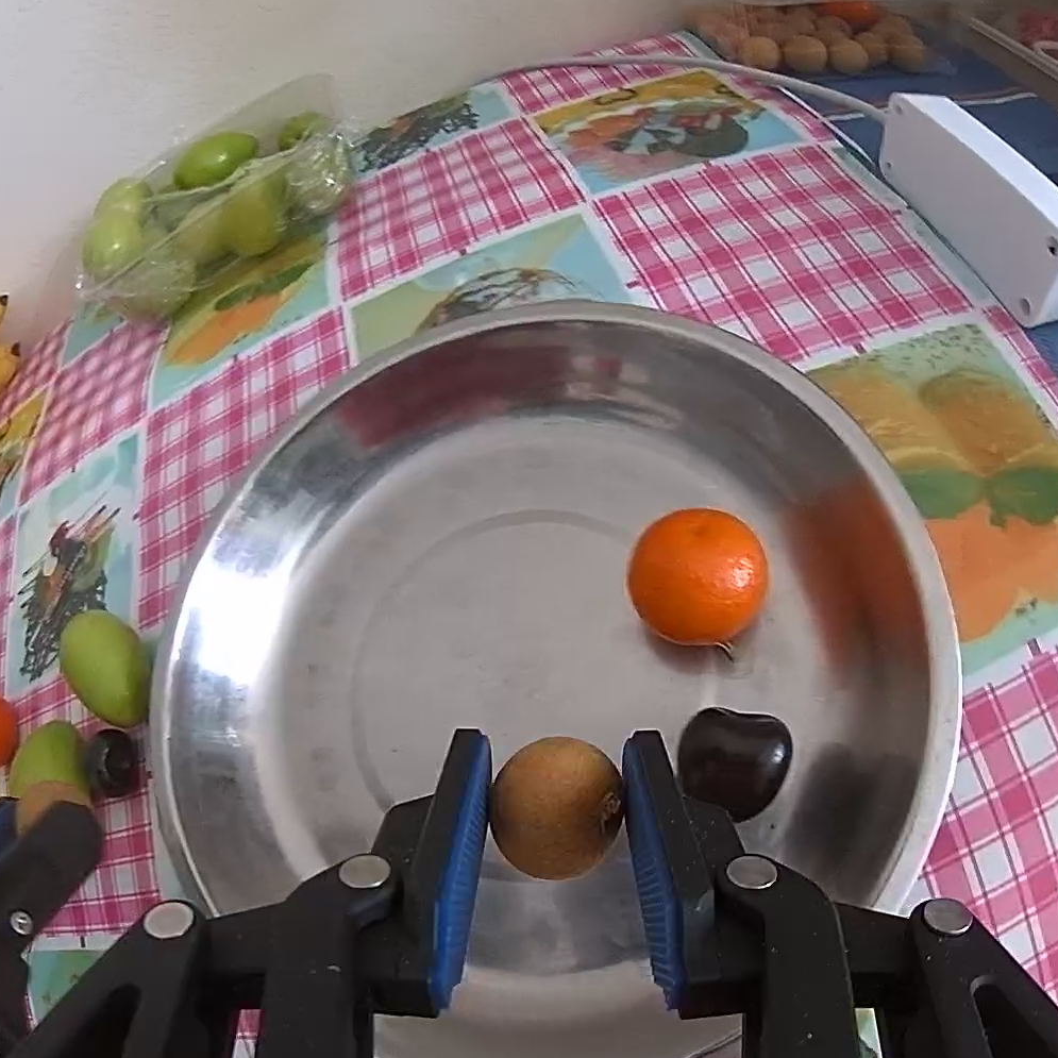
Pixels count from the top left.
> Sweeping sideways from the photo's centre, which direction gets you to the dark cherry at pixel (735, 763) before you hit the edge, right or left? Format: JSON
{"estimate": "right"}
> Sorting detections by x descending, would the dark cherry at pixel (735, 763) come after or before an object sitting exactly at the image centre? Format: JSON
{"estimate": "before"}
